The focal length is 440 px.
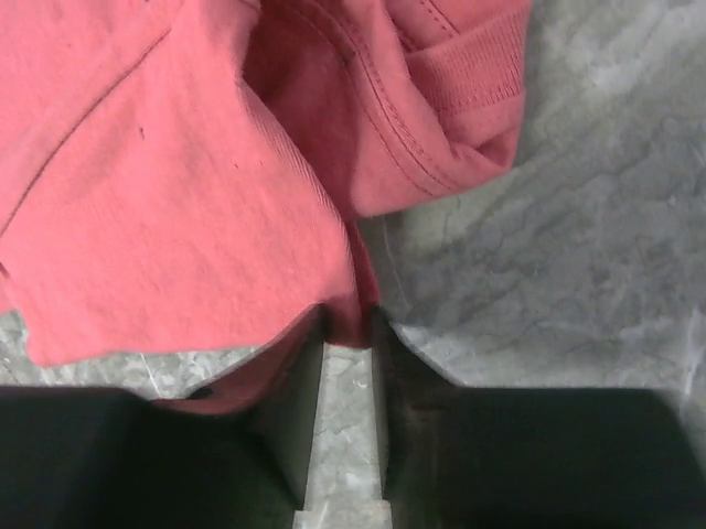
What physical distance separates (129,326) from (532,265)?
0.540ft

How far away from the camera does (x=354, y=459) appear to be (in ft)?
0.63

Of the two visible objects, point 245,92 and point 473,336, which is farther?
point 473,336

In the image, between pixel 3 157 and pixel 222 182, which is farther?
pixel 3 157

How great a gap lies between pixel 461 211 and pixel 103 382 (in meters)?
0.23

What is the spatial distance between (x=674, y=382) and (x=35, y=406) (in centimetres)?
14.9

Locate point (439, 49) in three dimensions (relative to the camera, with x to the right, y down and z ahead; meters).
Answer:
(0.018, -0.051, 0.102)

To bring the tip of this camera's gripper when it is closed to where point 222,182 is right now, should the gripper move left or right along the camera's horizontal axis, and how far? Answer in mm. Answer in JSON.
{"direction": "left", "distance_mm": 38}

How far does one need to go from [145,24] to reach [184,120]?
3.3cm

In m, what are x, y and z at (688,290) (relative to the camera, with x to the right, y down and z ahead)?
(0.086, 0.007, 0.113)

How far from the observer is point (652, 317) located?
4.70 inches

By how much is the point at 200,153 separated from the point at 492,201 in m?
0.09

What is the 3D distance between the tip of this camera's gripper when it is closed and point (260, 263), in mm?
34

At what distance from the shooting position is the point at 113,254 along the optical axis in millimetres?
172

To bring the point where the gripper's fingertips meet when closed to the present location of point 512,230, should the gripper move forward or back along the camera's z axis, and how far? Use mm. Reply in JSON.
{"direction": "back", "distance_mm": 25}

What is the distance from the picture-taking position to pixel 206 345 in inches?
6.95

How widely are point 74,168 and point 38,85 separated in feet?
0.14

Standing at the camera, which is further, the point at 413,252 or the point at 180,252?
the point at 180,252

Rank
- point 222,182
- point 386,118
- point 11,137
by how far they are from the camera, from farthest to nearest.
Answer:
point 11,137 > point 222,182 > point 386,118

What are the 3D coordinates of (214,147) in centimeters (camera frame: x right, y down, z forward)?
(-4.3, -3.4, 12.6)

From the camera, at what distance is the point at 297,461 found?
0.10 metres

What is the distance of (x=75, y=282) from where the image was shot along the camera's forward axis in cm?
18.8

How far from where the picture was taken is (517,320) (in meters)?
0.14

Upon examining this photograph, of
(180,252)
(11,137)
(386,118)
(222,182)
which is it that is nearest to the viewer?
(386,118)

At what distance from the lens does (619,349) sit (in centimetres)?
12.6

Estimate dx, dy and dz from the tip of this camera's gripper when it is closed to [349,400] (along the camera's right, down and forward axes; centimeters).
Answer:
(0.0, 3.8, 2.8)

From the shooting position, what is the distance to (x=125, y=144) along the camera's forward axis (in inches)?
5.72
